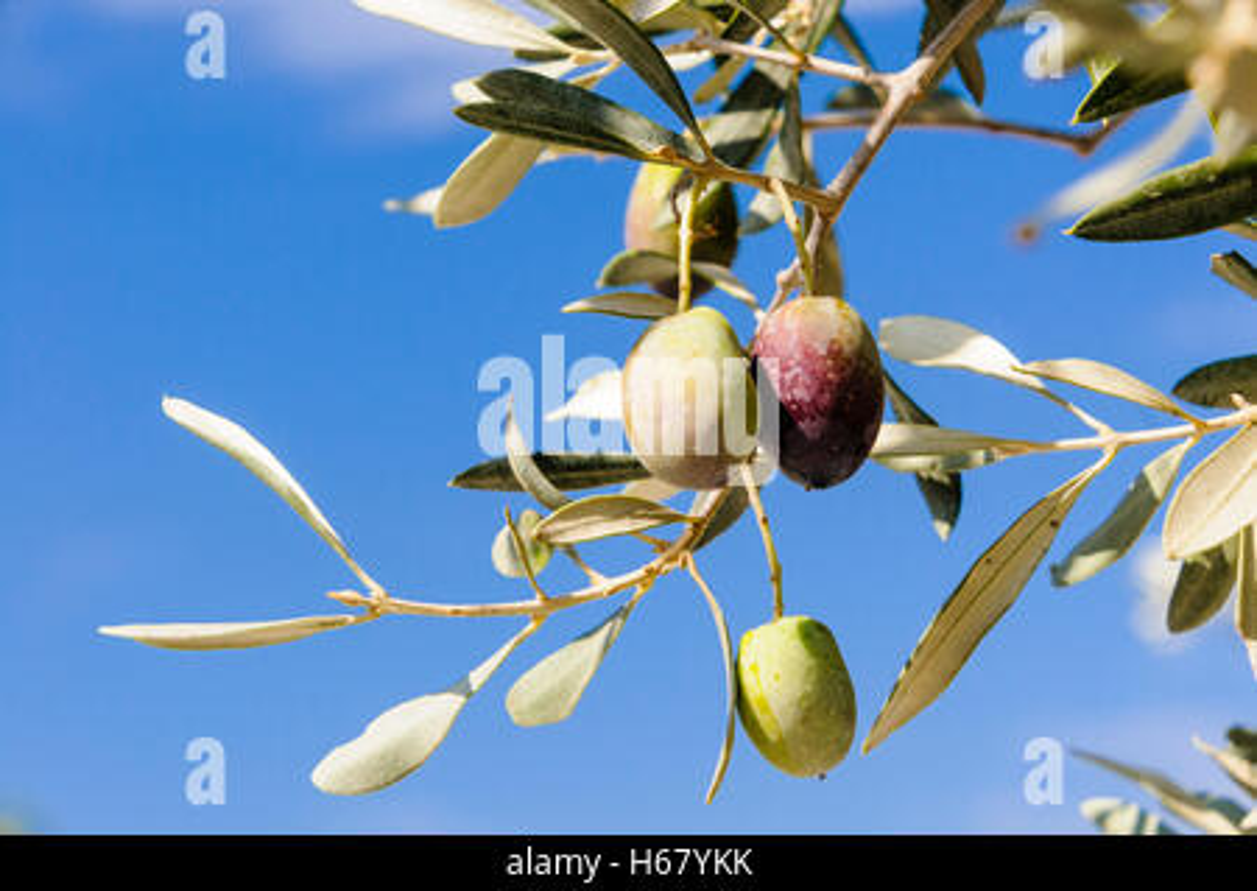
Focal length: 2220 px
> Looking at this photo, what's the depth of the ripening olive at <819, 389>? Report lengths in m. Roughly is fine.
0.27 m.
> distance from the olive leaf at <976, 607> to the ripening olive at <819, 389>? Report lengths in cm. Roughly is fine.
5 cm.
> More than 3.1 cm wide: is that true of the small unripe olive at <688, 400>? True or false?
False.
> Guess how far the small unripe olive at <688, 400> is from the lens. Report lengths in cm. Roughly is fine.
27 cm.
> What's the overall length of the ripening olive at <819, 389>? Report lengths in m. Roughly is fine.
0.02 m.
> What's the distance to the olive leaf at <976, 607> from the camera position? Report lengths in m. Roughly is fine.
0.30 m.
